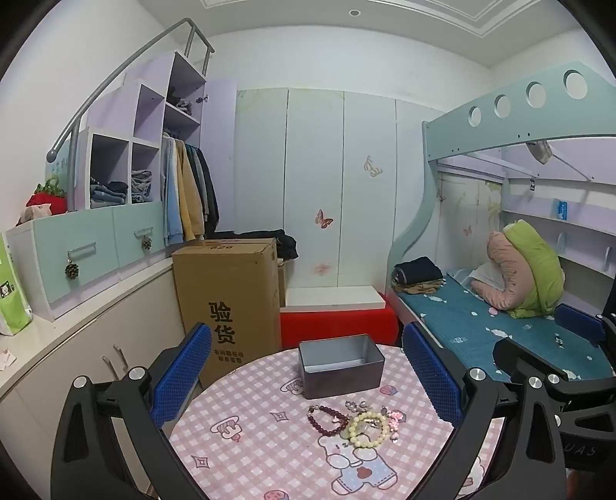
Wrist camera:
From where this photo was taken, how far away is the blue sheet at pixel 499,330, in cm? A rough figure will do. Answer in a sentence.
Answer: The blue sheet at pixel 499,330 sits 93 cm from the camera.
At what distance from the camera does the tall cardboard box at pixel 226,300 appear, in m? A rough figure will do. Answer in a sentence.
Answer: Relative to the camera, the tall cardboard box at pixel 226,300 sits at a depth of 0.99 m.
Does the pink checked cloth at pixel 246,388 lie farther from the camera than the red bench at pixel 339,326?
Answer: no
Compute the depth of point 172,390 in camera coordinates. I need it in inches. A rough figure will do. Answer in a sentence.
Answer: The distance from the camera to point 172,390 is 3 in.
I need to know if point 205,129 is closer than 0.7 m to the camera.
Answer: no
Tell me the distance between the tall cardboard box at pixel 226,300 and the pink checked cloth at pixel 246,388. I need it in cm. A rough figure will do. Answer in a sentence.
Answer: Measured in 3D, the distance from the tall cardboard box at pixel 226,300 to the pink checked cloth at pixel 246,388 is 65 cm.
